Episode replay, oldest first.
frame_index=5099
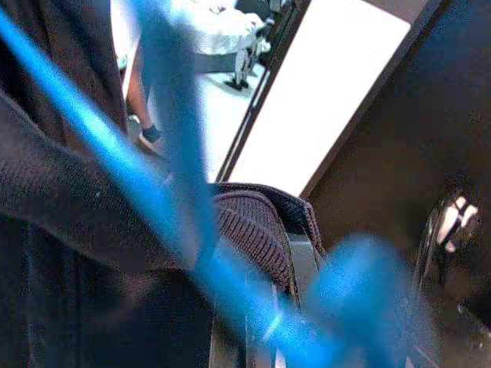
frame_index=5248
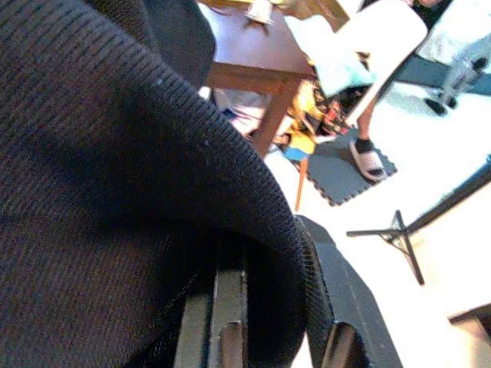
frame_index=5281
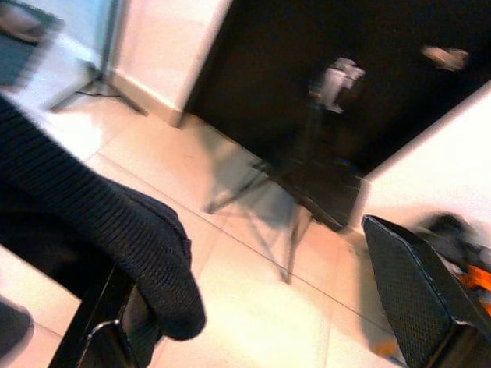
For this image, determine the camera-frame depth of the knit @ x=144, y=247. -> about 7.1 cm
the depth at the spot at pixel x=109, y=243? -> about 6.9 cm
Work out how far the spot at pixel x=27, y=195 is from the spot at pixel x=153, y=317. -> about 4.2 cm
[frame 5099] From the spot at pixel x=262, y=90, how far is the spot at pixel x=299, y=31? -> about 23.1 cm
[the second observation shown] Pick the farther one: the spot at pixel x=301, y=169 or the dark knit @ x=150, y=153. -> the spot at pixel x=301, y=169
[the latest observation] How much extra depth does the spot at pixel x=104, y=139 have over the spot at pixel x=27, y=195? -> about 101.5 cm
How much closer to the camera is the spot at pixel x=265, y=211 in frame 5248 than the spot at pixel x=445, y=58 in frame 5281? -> 79.3 cm
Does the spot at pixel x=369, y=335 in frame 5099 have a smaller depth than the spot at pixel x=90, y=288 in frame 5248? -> yes
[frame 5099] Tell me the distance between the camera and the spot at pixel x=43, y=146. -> about 7.0 cm
